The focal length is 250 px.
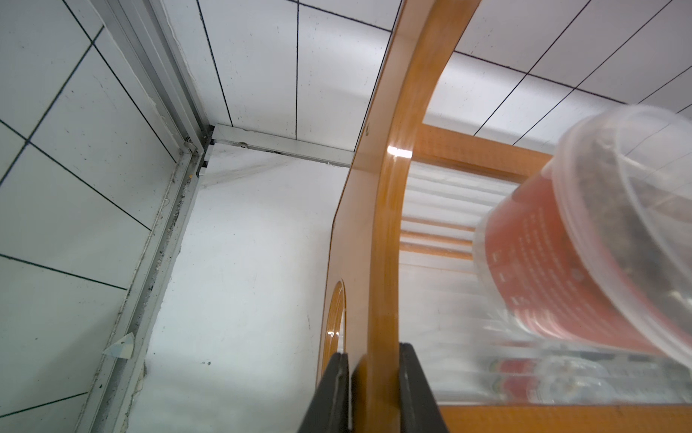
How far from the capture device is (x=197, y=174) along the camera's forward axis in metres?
0.28

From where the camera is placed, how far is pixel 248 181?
11.03 inches

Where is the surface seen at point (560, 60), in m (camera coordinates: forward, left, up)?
(0.209, -0.183, 0.125)

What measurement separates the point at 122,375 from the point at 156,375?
46mm

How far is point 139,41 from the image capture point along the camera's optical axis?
20.3 centimetres

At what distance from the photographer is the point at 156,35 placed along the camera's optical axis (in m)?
0.20

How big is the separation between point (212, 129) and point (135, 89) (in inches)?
3.40

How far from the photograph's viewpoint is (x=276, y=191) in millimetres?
282

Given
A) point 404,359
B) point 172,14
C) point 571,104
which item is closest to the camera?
point 404,359

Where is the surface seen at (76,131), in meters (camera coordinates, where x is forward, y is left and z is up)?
(0.181, 0.185, 0.055)

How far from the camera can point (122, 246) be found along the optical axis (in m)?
0.23

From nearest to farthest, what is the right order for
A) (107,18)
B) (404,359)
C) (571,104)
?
(404,359) < (107,18) < (571,104)

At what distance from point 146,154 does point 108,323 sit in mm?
145

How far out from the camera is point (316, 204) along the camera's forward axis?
0.29m

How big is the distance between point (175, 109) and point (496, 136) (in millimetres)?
342

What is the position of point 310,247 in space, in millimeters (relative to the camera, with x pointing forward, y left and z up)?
(267, 36, -30)

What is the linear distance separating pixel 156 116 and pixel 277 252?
0.553 ft

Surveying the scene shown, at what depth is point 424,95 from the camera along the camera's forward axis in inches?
2.78

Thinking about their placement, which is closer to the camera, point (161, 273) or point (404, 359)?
point (404, 359)

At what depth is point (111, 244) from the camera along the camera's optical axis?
0.728 feet

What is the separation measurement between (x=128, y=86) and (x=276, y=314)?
219 mm

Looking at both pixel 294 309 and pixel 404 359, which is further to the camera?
pixel 294 309
